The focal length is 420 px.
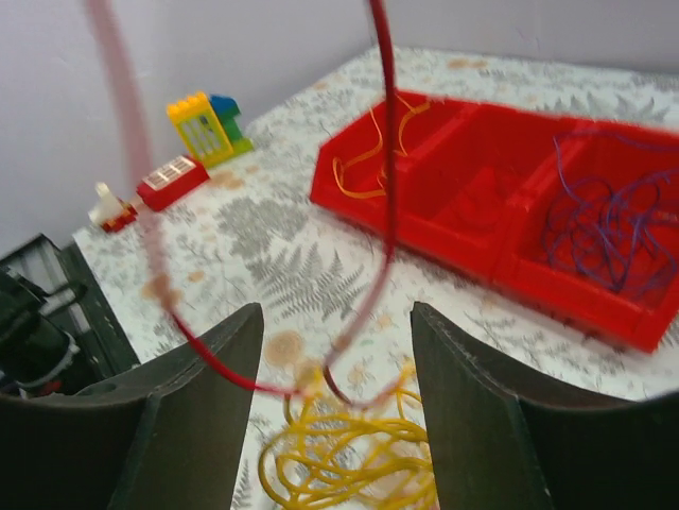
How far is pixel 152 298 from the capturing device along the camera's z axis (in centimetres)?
49.5

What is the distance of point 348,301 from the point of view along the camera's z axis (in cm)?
41.1

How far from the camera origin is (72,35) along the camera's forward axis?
0.60 metres

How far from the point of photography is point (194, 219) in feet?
1.94

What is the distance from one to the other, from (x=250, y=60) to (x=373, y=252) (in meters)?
0.53

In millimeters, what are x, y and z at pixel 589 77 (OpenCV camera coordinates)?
(350, -256, 579)

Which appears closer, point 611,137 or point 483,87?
point 611,137

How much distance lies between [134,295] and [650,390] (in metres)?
0.52

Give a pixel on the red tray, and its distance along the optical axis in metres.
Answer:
(456, 250), 0.367 metres

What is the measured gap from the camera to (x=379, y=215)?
1.391ft

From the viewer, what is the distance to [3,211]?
0.63 metres

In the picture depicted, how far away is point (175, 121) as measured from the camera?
62.0cm

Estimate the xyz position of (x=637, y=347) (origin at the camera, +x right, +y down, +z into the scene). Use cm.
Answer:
(20.2, 6.0, 28.0)

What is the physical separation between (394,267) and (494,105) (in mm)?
202

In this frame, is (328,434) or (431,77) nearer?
(328,434)

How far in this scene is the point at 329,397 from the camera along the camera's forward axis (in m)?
0.34

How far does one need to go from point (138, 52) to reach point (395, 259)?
55.3 cm

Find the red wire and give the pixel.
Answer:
(387, 159)
